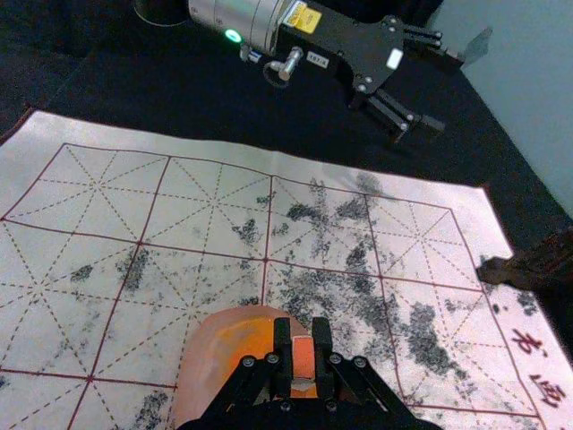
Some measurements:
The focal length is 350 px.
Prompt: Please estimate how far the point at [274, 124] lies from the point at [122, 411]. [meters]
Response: 0.312 m

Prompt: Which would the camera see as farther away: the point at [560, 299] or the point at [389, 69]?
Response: The point at [560, 299]

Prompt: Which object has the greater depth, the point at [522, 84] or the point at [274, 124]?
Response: The point at [522, 84]

